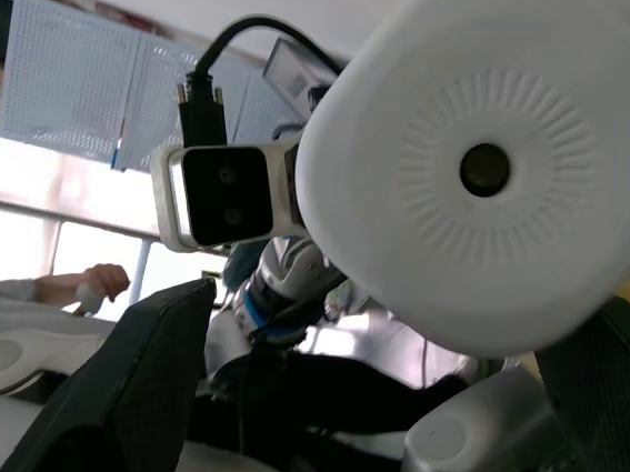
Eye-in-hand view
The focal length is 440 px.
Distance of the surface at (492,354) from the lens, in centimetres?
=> About 7.3 cm.
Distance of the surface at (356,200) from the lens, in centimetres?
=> About 7.1 cm.
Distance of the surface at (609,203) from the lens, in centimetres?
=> About 6.7 cm.
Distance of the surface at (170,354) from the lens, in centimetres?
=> About 7.8 cm.
